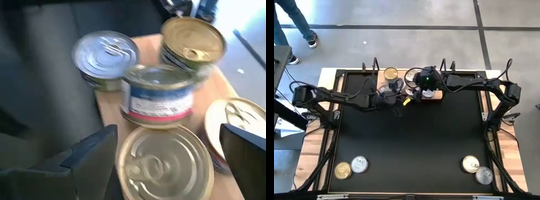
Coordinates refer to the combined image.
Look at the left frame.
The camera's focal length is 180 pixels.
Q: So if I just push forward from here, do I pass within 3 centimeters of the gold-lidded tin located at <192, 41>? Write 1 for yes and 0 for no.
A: 0
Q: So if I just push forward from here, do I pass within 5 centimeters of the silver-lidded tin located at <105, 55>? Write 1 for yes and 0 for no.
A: 0
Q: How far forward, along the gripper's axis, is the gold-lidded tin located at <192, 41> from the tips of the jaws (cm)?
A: 15 centimeters.
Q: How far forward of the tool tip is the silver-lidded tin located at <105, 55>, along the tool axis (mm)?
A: 150 millimeters.
